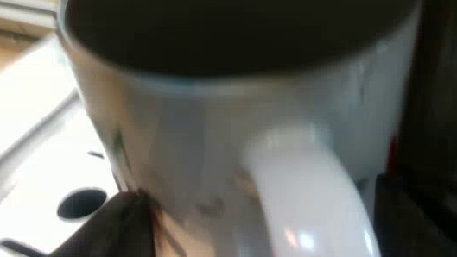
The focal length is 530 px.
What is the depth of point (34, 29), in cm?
36.7
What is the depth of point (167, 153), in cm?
10.7
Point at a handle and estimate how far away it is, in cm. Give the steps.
Location: (324, 243)
Endpoints: (269, 232), (362, 206)
Size in pixels = √((362 - 269)² + (232 - 206)²) = 97 px
Physical size ≈ 1.7 cm
Depth = focal length × physical size / size in pixels = 530 × 1.7 / 97 = 9.3 cm
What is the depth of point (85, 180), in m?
0.210
